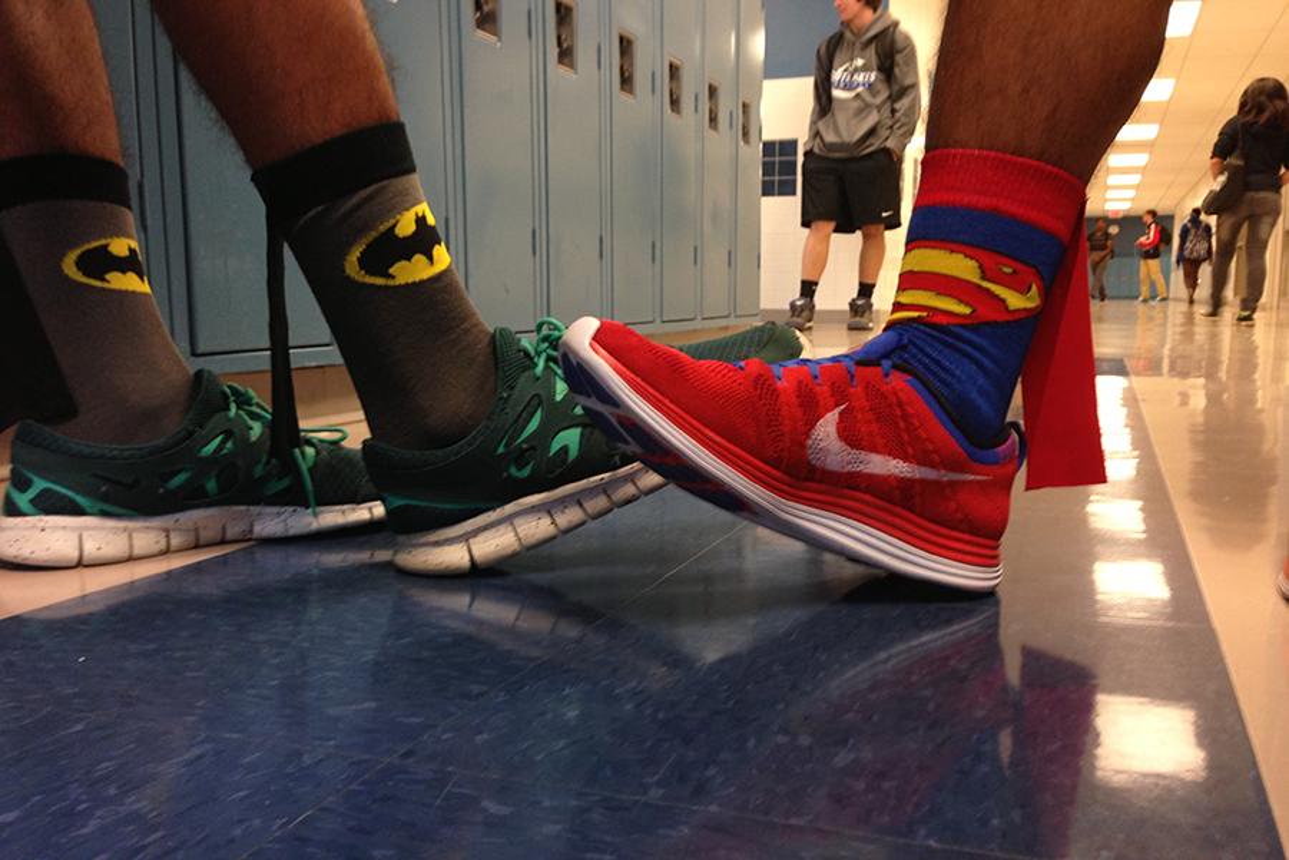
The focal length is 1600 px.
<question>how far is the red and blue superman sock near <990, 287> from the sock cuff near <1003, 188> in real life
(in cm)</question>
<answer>5.9 cm</answer>
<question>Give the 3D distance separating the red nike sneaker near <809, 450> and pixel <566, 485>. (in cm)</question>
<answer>18.9 cm</answer>
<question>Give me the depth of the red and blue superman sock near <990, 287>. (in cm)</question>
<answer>94.4 cm</answer>
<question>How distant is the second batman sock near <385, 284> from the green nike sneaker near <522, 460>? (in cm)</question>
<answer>14.3 cm</answer>
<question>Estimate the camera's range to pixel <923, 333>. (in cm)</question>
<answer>97.2 cm</answer>
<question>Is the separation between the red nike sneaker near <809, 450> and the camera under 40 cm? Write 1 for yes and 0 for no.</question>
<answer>0</answer>
